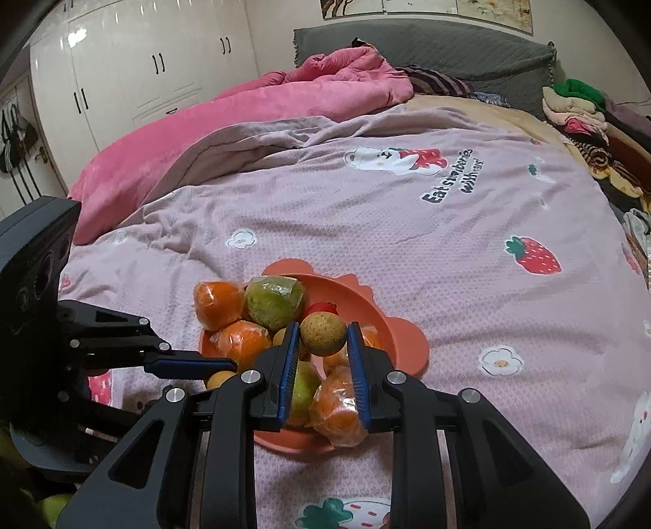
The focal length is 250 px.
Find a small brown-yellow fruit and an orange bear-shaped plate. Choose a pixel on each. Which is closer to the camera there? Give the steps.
Small brown-yellow fruit: pixel (322, 329), depth ~ 11.3 cm
Orange bear-shaped plate: pixel (405, 344), depth ~ 15.3 cm
Comparison: 11.3 < 15.3
Closer: small brown-yellow fruit
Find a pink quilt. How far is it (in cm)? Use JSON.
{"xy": [342, 85], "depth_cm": 58.4}
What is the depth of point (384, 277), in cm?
20.7
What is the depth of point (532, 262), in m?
0.188
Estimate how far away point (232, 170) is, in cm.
40.5
